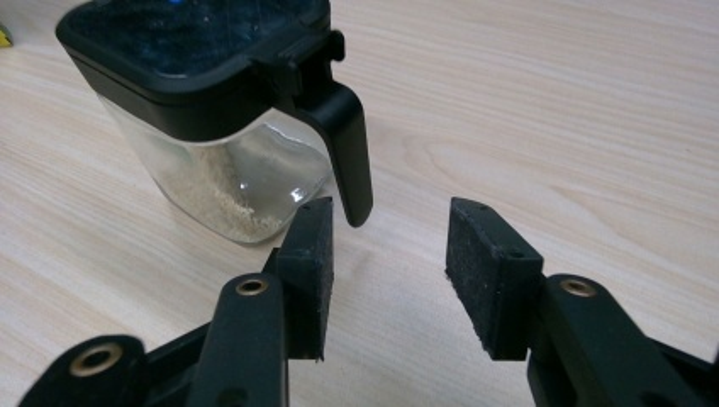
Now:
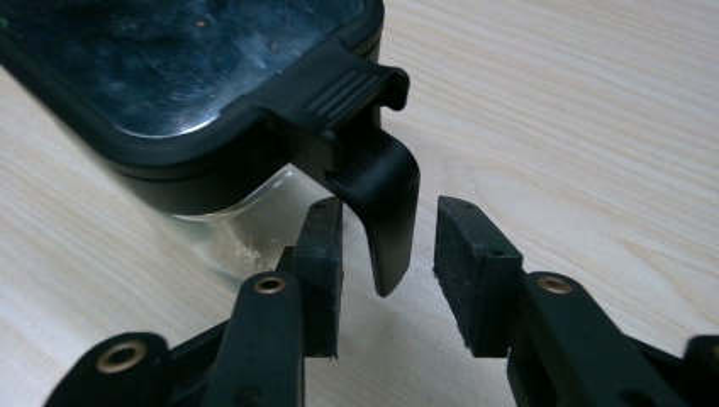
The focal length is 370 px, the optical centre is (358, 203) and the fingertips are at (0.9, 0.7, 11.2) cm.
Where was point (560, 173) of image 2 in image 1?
[500, 142]
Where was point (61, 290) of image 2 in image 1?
[94, 256]
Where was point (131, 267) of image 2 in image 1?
[150, 235]
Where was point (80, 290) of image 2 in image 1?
[109, 255]
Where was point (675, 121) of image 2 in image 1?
[593, 98]
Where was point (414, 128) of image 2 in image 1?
[378, 118]
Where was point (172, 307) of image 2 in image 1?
[185, 260]
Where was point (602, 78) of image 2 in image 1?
[531, 71]
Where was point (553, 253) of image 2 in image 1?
[497, 200]
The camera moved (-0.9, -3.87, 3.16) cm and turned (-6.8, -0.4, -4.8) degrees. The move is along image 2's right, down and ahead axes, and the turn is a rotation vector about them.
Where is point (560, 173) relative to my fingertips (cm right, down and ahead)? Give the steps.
In image 1: (500, 142)
Lens distortion: small
Corrected for the turn = (500, 142) rotated by (6.8, 0.4, 4.8) degrees = (513, 108)
Parallax in y = 108 - 173 = -65 px
Pixels from centre = 108 - 203 = -95 px
Depth = (focal length * move down - pixels from centre * move ahead) / parallax = (370 * (-3.87) - (-95) * 3.16) / (-65) = (-1431.9 - (-300.2)) / (-65) = -1131.7 / (-65) = 17.4 cm
Right of the camera = (x - centre x) * depth / focal length = (560 - 358) * 17.4 / 370 = 9.5 cm
Down from the camera = (y - centre y) * depth / focal length = (173 - 203) * 17.4 / 370 = -1.4 cm
From the fingertips = (right, down, depth) - fingertips = (9.5, -1.4, 17.4) - (0.9, 0.7, 11.2) = (8.6, -2.1, 6.2) cm
If I closed now, would that point be between the fingertips? no
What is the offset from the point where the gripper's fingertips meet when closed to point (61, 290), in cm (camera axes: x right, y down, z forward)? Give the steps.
In image 1: (94, 256)
Lens distortion: small
Corrected for the turn = (94, 256) rotated by (6.8, 0.4, 4.8) degrees = (98, 190)
Parallax in y = 190 - 290 = -100 px
Pixels from centre = 190 - 203 = -13 px
Depth = (focal length * move down - pixels from centre * move ahead) / parallax = (370 * (-3.87) - (-13) * 3.16) / (-100) = (-1431.9 - (-41.08)) / (-100) = -1390.82 / (-100) = 13.9 cm
Right of the camera = (x - centre x) * depth / focal length = (61 - 358) * 13.9 / 370 = -11.2 cm
Down from the camera = (y - centre y) * depth / focal length = (290 - 203) * 13.9 / 370 = 3.3 cm
From the fingertips = (right, down, depth) - fingertips = (-11.2, 3.3, 13.9) - (0.9, 0.7, 11.2) = (-12.1, 2.6, 2.7) cm
If I closed now, would that point be between the fingertips? no
